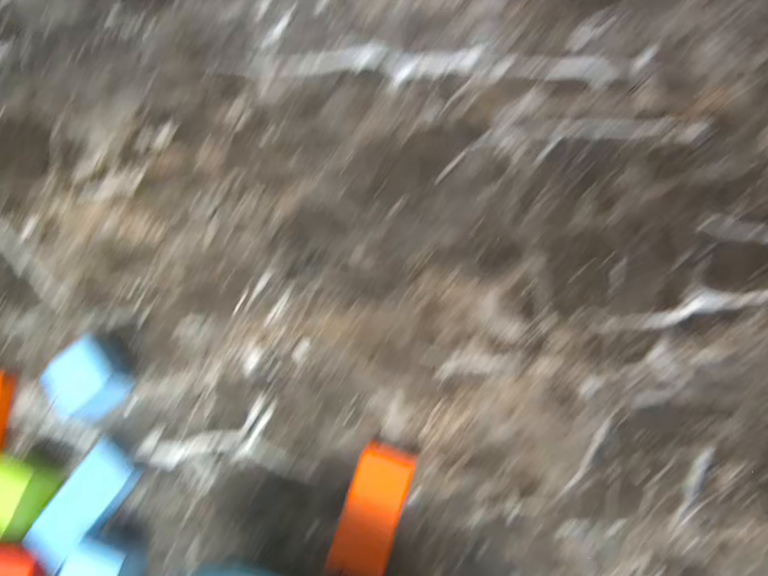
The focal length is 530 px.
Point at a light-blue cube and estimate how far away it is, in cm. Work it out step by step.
Position in the image: (86, 378)
Opposite edges: (65, 350), (109, 412)
Size in pixels = √((109 − 65)² + (412 − 350)²) = 76 px
Physical size ≈ 4.2 cm
Depth = focal length × physical size ÷ size in pixels = 530 × 4.2 ÷ 76 = 29.3 cm
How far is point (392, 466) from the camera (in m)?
0.290
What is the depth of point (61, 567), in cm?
30.4
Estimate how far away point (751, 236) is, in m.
0.311
